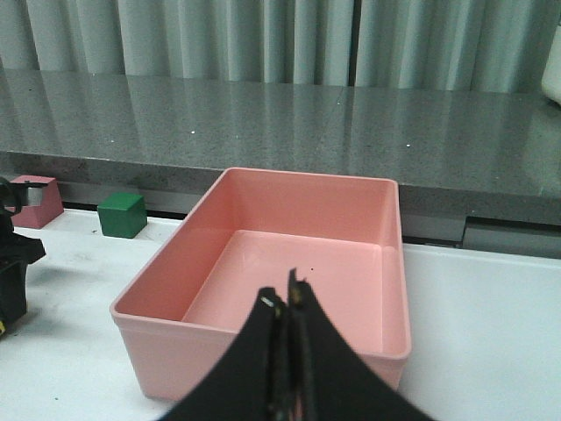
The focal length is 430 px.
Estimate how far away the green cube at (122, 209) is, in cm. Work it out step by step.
Physical size ≈ 6.7 cm
Opposite edges: (122, 193), (122, 237)
Size in the image = 237 - 193 = 44 px
Distance = focal length * physical size / size in the image = 430 * 6.7 / 44 = 65.5 cm
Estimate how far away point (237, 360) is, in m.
0.079
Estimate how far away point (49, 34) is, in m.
1.297
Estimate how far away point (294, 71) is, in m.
1.192
